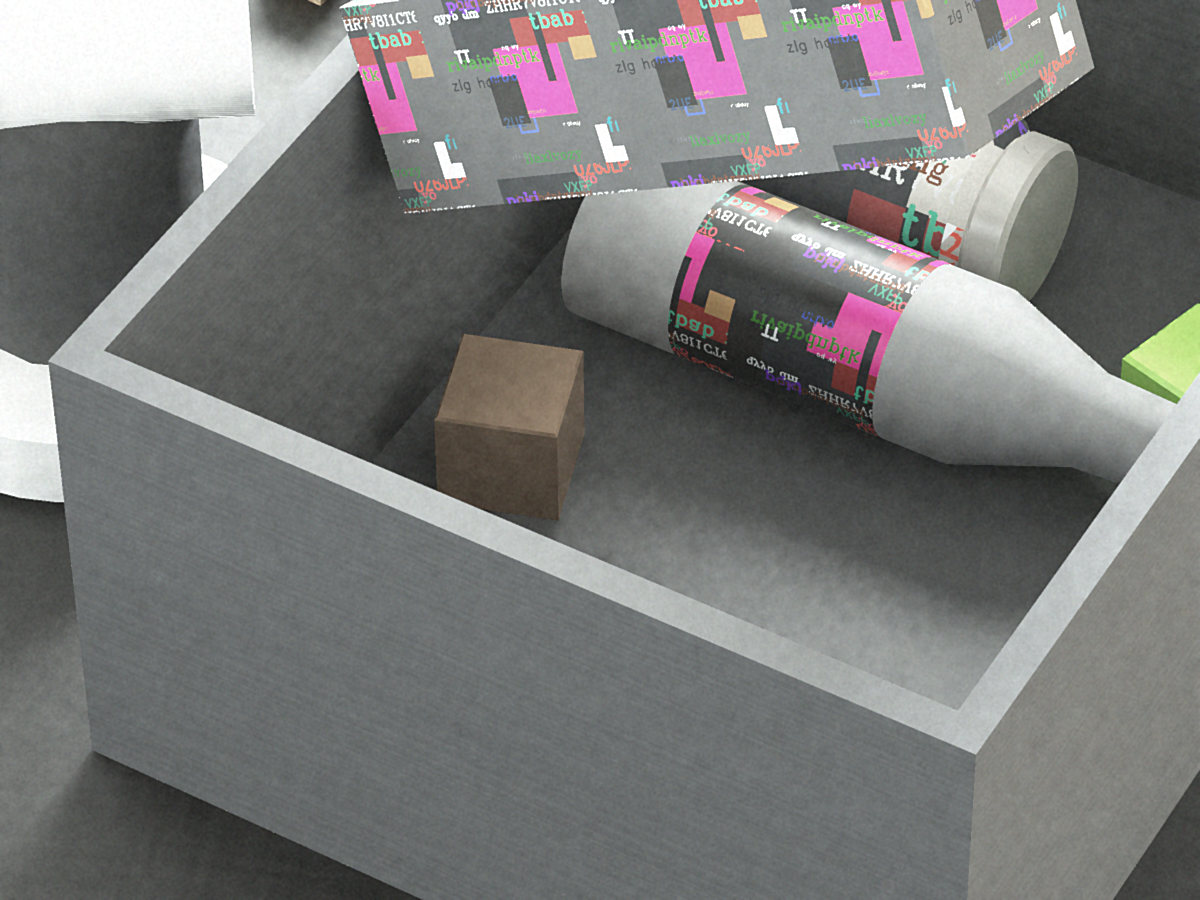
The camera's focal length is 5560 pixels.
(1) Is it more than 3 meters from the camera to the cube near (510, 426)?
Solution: no
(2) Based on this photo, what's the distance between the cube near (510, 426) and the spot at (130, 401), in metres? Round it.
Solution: 0.2 meters
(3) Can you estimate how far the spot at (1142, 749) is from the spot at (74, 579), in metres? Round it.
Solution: 0.3 meters
